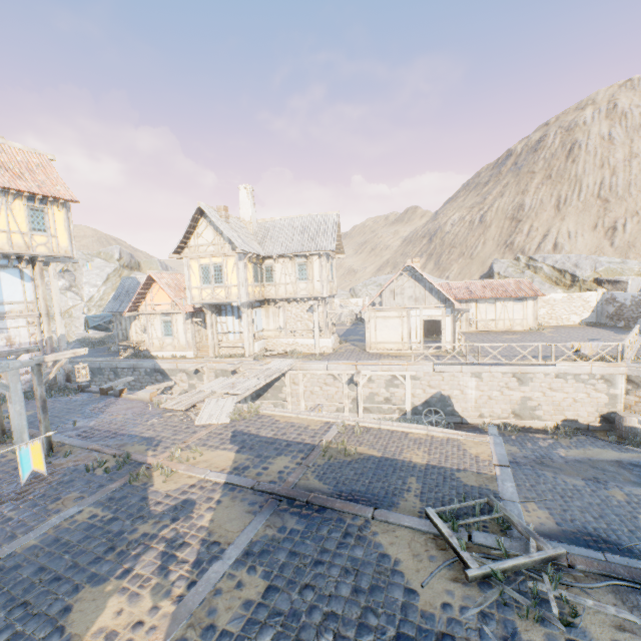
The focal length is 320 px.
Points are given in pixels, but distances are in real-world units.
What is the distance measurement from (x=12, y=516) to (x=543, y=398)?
2090 centimetres

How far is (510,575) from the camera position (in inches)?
198

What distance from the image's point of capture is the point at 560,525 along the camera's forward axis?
403 inches

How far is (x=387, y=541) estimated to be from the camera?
5812mm

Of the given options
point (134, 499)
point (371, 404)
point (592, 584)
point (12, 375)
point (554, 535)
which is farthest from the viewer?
point (371, 404)

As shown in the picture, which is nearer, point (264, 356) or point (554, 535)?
point (554, 535)

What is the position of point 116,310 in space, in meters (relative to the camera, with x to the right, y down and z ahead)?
(-17.17, -0.80, 27.00)

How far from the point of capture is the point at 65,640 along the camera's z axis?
439 cm

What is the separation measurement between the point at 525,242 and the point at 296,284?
5267 centimetres

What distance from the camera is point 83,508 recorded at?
714 cm

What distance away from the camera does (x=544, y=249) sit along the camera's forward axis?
52594mm

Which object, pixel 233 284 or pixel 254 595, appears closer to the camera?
pixel 254 595

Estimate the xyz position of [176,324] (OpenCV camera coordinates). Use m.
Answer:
(-10.59, 0.26, 23.61)

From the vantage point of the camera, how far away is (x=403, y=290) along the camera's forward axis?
21.2 meters

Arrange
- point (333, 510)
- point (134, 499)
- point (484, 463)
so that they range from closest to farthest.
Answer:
point (333, 510), point (134, 499), point (484, 463)

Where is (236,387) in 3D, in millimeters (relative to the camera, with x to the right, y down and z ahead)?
(-3845, 3062, 14734)

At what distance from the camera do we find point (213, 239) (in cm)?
2006

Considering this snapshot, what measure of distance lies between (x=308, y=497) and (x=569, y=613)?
453cm

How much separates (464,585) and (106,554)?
616 cm

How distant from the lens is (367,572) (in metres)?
5.20

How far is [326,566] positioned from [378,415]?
1396 cm

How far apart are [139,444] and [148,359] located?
15.3 metres

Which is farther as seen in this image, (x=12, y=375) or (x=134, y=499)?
(x=12, y=375)
